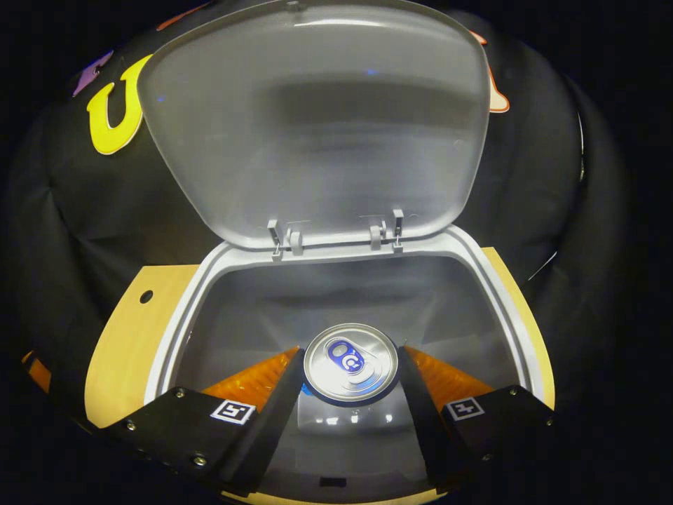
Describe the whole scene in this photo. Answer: A gripper with black and orange fingers is holding a drink can, seen from its top, over an open container with a white rim and a raised grey lid. Pale wood-coloured surfaces sit on either side of the container. The background is dark fabric with a few colourful letter-like shapes on it.
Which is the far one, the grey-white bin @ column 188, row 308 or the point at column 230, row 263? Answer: the point at column 230, row 263
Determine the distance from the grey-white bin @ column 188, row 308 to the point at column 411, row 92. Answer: about 19.4 cm
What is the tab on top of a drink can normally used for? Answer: It is pulled up to open the can so the drink can be poured or sipped.
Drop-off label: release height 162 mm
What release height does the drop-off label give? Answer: 162 mm
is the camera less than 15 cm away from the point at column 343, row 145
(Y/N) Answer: Y
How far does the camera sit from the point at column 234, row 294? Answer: about 17.2 cm
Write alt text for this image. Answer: A gripper holds a metal can above an open lidded bin against a dark backdrop.
